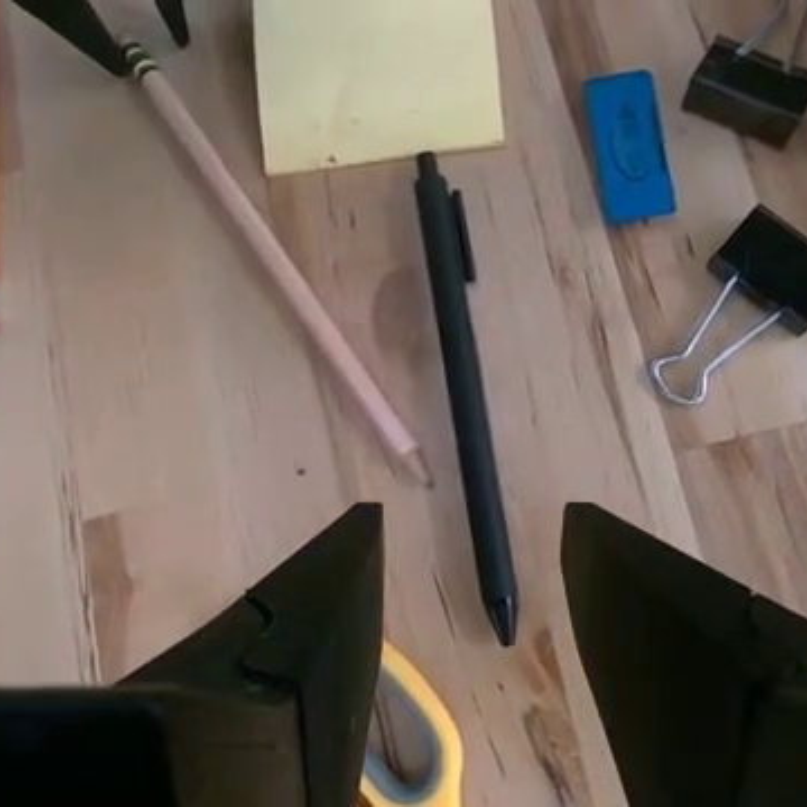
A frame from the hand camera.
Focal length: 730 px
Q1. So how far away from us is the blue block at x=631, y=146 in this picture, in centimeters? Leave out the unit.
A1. 21.2

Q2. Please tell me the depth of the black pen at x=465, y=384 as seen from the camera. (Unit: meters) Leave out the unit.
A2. 0.207

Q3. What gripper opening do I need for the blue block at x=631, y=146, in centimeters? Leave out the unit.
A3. 2.1

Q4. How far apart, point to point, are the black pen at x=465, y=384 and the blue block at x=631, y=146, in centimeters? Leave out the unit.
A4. 8.5

